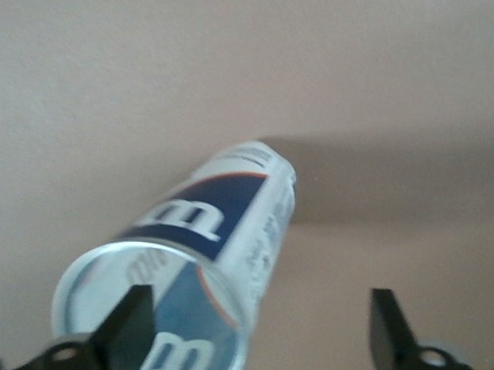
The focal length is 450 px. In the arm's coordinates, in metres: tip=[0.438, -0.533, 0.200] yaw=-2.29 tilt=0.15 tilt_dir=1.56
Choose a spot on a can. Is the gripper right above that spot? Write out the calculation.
Can: pixel (205, 249)
Going straight down, the gripper lands at: (271, 291)
Gap right in the image ≈ -0.021 m
Gap up in the image ≈ 0.025 m
Image right, in the arm's axes = (cos(yaw), sin(yaw)) = (cos(-2.29), sin(-2.29)) = (-0.659, -0.752)
Image up, in the arm's axes = (-sin(yaw), cos(yaw)) = (0.752, -0.659)
Move = gap right × image right + gap up × image up = -0.021 × (-0.659, -0.752) + 0.025 × (0.752, -0.659) = (0.033, -0.001) m
Goal = tip + move = (0.438, -0.533) + (0.033, -0.001) = (0.471, -0.534) m
Length of the move = √(0.033² + (-0.001)²) = 0.033 m
Lined up (within 0.02 m)? 0.033 ≥ 0.02, so no
